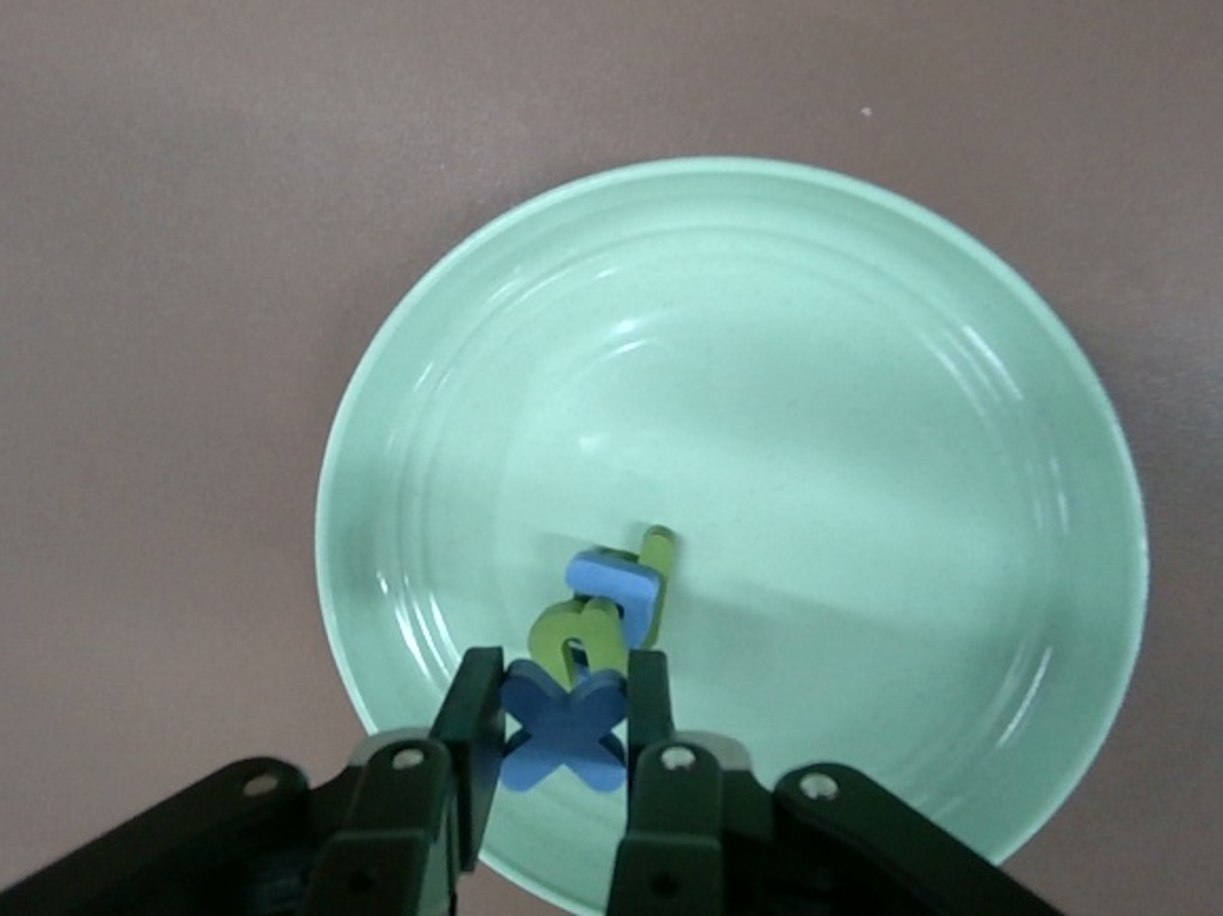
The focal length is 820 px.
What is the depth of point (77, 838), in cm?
27.0
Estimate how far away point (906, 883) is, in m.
0.091
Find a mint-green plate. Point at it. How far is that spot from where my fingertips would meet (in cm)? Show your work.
Where the fingertips would meet: pixel (562, 727), depth ~ 16.4 cm
Mint-green plate: pixel (764, 360), depth ~ 20.8 cm
Forward = object depth - fingertip depth = 20.8 - 16.4 = 4.4 cm
Right of the fingertips ~ 4.9 cm
Down from the fingertips ~ -7.7 cm
Straight-line distance = sqrt(forward**2 + right**2 + down**2) = sqrt(4.4**2 + 4.9**2 + (-7.7)**2) = 10.1 cm
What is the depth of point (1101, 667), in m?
0.190
